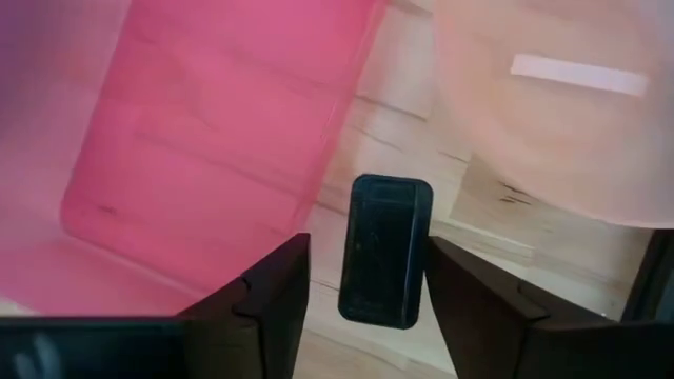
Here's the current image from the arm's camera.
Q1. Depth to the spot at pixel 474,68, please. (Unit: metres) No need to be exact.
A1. That's 0.21 m.

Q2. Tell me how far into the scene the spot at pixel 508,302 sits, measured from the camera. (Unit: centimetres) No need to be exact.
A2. Close to 6 cm.

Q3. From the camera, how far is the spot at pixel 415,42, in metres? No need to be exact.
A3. Somewhere near 0.21 m.

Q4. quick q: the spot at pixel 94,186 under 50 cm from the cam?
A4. Yes

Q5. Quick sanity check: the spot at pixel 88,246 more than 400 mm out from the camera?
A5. No

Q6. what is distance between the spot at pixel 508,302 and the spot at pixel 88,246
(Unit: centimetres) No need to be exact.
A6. Roughly 27 cm.

